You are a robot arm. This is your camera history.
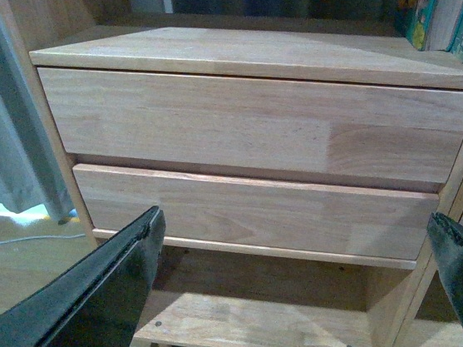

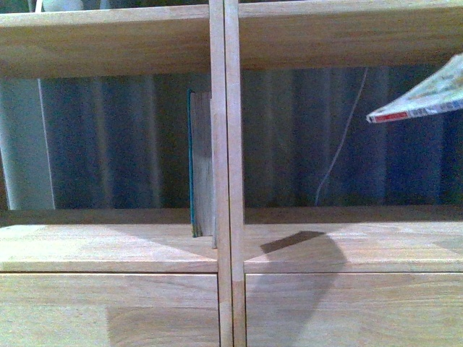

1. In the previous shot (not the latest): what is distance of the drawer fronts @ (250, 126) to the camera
~422 mm
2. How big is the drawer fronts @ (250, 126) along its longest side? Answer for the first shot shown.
~534 mm
